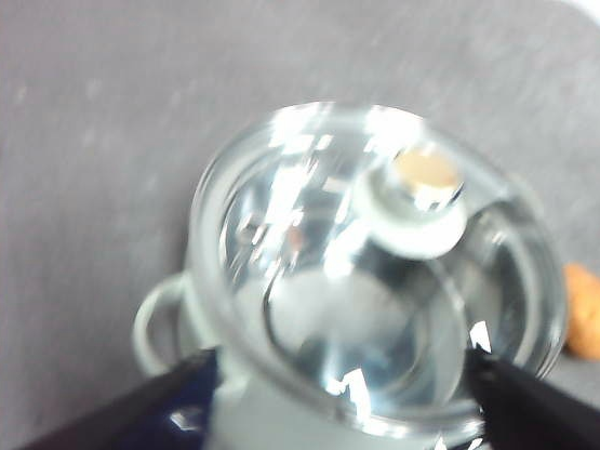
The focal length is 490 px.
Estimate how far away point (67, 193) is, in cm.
43.4
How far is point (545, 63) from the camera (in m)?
0.803
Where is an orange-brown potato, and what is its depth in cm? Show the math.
Pixel: (597, 329)
Endpoints: (595, 276), (598, 359)
Span in the image = √((598 - 595)² + (359 - 276)²) = 83 px
True span ≈ 7.5 cm
Depth = focal length · true span / span in the image = 490 · 7.5 / 83 = 44.3 cm
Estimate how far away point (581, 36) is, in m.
0.907
